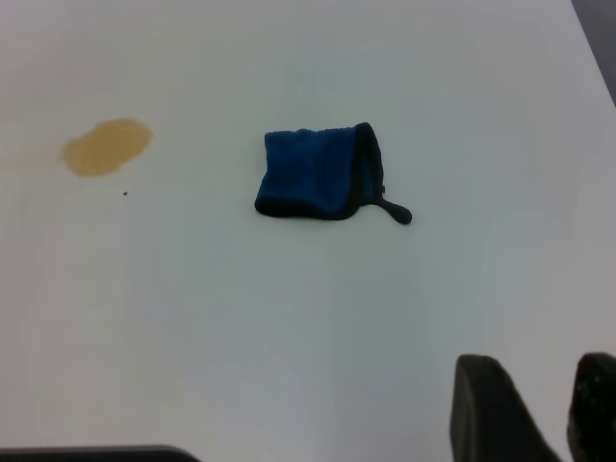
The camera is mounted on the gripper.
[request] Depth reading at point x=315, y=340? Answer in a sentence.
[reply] Point x=315, y=340 has a depth from the camera of 49.5 centimetres.
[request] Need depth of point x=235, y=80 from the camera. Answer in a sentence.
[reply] Along the camera's viewing axis, point x=235, y=80 is 67.0 centimetres out.
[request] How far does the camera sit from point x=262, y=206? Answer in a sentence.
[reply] The camera sees point x=262, y=206 at a depth of 56.4 centimetres.
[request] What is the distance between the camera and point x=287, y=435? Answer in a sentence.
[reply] The photo places point x=287, y=435 at a depth of 45.4 centimetres.
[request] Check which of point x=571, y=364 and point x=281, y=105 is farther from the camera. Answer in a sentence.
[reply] Between point x=571, y=364 and point x=281, y=105, the one lying at greater depth is point x=281, y=105.
